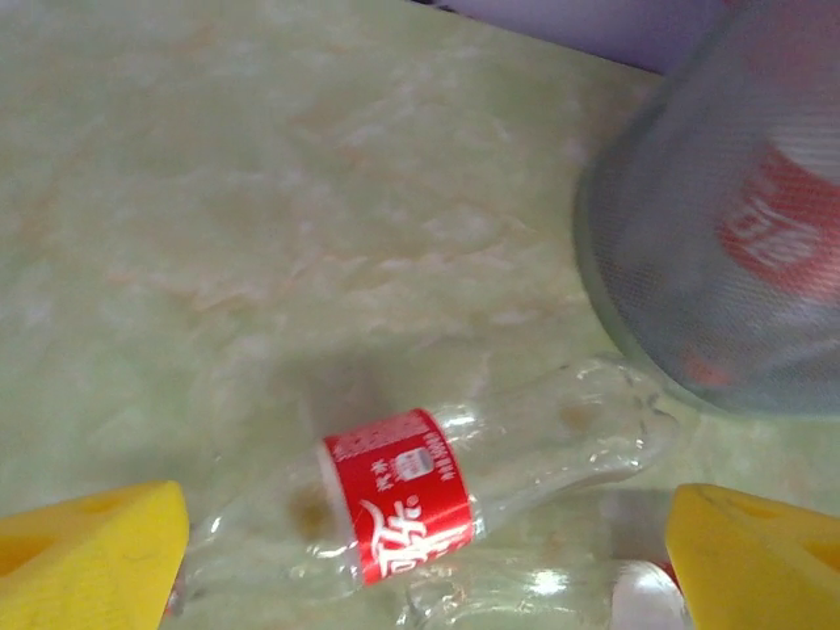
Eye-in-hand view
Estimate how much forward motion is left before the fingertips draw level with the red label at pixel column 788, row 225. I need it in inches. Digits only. 4.7
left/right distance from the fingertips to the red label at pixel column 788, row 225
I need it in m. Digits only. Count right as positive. 0.137
